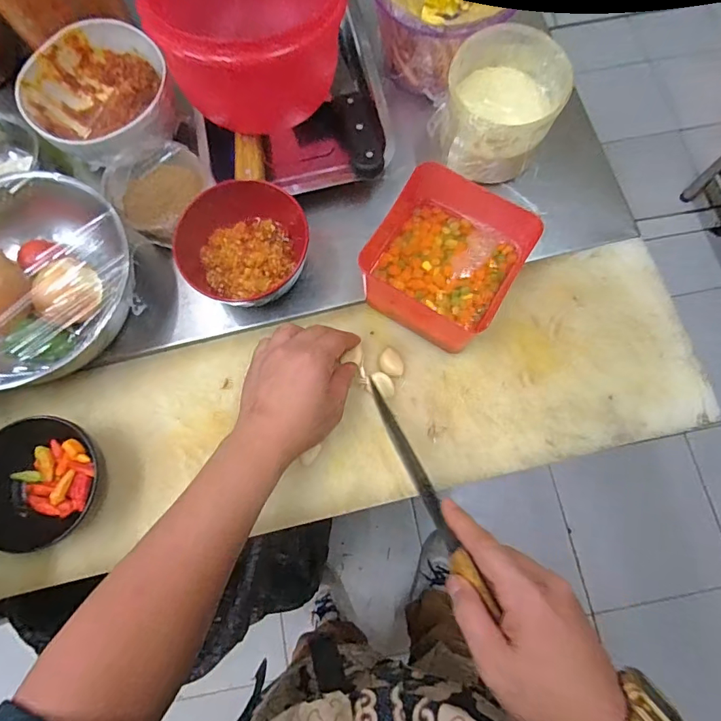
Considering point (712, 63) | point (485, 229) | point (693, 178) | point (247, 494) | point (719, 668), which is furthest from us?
point (712, 63)

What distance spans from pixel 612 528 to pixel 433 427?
4.119ft

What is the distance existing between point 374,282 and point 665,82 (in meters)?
2.053

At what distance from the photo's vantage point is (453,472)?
0.438 metres

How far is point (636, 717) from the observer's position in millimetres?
272

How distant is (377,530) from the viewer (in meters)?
1.266

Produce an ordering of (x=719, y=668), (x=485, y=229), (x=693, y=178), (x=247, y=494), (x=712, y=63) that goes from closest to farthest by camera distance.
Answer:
(x=247, y=494) → (x=485, y=229) → (x=719, y=668) → (x=693, y=178) → (x=712, y=63)

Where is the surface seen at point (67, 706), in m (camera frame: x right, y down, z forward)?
(-0.159, 0.187, 0.250)

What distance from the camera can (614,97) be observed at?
75.38 inches

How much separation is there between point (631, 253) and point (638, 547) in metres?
1.224

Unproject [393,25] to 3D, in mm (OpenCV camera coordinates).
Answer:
(34, -347, 480)

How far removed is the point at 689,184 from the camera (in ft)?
4.806

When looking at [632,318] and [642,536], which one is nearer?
[632,318]

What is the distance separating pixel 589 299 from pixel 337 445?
29.5 cm

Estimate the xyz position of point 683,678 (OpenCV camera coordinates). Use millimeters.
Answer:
(871, 859, 1249)

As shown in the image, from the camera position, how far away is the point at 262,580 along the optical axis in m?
0.758

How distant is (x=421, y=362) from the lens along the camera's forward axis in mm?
468

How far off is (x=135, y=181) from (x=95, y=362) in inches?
7.51

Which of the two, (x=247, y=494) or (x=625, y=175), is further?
(x=625, y=175)

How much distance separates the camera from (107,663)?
26.5 centimetres

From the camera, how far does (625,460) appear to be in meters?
1.390

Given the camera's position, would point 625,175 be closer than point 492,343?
No

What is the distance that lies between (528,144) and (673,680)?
4.978ft
